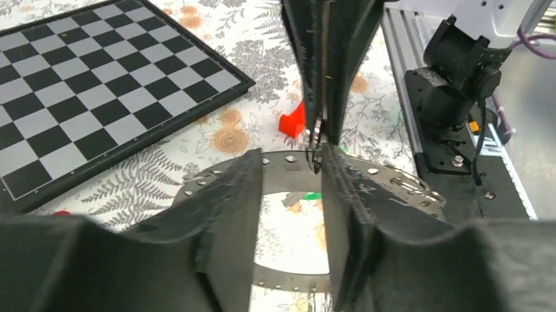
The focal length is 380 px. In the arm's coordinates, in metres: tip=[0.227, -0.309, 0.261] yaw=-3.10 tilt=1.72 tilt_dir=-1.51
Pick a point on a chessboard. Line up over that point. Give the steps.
Chessboard: pixel (61, 92)
Where the gripper would land: below the image
Offset right in the image ≈ -0.272 m
Offset up in the image ≈ 0.266 m
Image right, in the arm's axes = (cos(yaw), sin(yaw)) = (cos(-3.10), sin(-3.10)) = (-0.999, -0.042)
Image up, in the arm's axes = (-sin(yaw), cos(yaw)) = (0.042, -0.999)
Move = offset right × image right + offset up × image up = -0.272 × (-0.999, -0.042) + 0.266 × (0.042, -0.999) = (0.283, -0.254) m
Target = tip + move = (0.227, -0.309) + (0.283, -0.254) = (0.510, -0.563) m
Distance to move = √(0.283² + (-0.254)²) = 0.380 m
Already lined up (within 0.02 m)? 0.380 ≥ 0.02, so no
